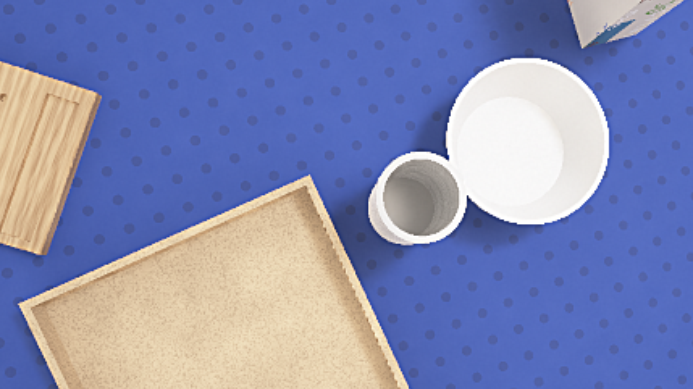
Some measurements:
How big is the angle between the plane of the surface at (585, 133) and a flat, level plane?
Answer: 73 degrees.
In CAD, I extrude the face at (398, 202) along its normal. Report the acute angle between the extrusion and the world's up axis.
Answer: 0 degrees.
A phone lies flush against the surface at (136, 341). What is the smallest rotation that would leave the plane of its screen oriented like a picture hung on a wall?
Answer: 90 degrees.
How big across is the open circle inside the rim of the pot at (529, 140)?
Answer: 9.8 centimeters.
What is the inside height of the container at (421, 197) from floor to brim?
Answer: 7.0 centimeters.
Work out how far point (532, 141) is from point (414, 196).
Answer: 9.0 centimeters.
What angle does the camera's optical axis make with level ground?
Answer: 83 degrees.
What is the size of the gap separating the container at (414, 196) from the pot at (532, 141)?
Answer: 0.6 centimeters.
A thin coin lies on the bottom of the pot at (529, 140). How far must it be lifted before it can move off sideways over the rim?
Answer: 3.8 centimeters.
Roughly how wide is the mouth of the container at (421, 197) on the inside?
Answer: 4.3 centimeters.
